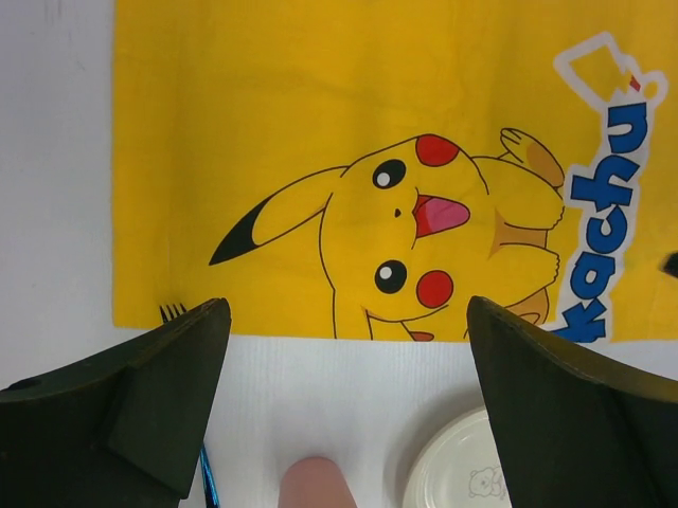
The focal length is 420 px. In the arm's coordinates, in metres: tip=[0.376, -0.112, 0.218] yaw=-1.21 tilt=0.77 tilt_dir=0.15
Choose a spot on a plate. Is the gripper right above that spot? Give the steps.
Plate: pixel (458, 473)
Where the gripper would land: (301, 250)
Offset right in the picture: about 0.153 m
Offset up in the picture: about -0.227 m
Picture right, in the arm's axes = (cos(yaw), sin(yaw)) = (cos(-1.21), sin(-1.21)) = (0.353, -0.936)
Picture up, in the arm's axes = (-sin(yaw), cos(yaw)) = (0.936, 0.353)
Move = offset right * picture right + offset up * picture up = 0.153 * (0.353, -0.936) + (-0.227) * (0.936, 0.353) = (-0.158, -0.223) m
Target = tip + move = (0.376, -0.112) + (-0.158, -0.223) = (0.218, -0.335) m
Length of the move = sqrt((-0.158)^2 + (-0.223)^2) = 0.273 m
Lined up (within 0.02 m)? 0.273 >= 0.02, so no
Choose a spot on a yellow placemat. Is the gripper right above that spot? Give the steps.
Yellow placemat: pixel (344, 168)
Where the gripper would land: (301, 250)
Offset right in the picture: about 0.036 m
Offset up in the picture: about 0.067 m
Picture right, in the arm's axes = (cos(yaw), sin(yaw)) = (cos(-1.21), sin(-1.21)) = (0.353, -0.936)
Picture up, in the arm's axes = (-sin(yaw), cos(yaw)) = (0.936, 0.353)
Move = offset right * picture right + offset up * picture up = 0.036 * (0.353, -0.936) + 0.067 * (0.936, 0.353) = (0.075, -0.010) m
Target = tip + move = (0.376, -0.112) + (0.075, -0.010) = (0.451, -0.122) m
Length of the move = sqrt(0.075^2 + (-0.010)^2) = 0.076 m
Lined up (within 0.02 m)? 0.076 >= 0.02, so no
